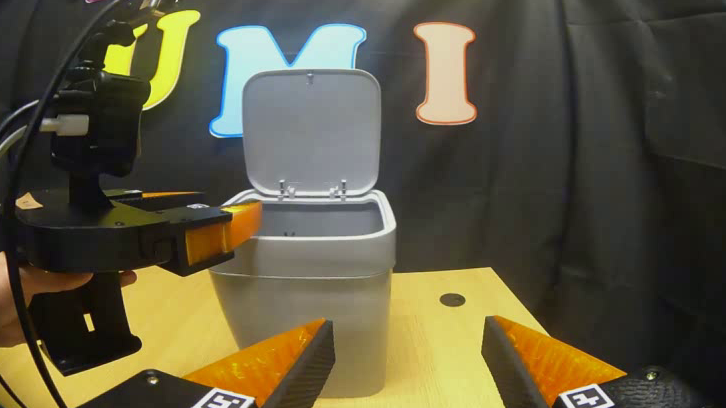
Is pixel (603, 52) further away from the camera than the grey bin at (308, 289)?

Yes.

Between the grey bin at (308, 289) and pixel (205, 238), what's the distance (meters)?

Roughly 0.132 meters in a straight line.

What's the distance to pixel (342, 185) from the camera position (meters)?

It's roughly 0.462 meters from the lens.

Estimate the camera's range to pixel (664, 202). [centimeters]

It's 49.5 centimeters away.

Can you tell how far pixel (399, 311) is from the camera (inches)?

Approximately 24.8 inches.

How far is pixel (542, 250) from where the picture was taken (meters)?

Looks like 0.788 meters.

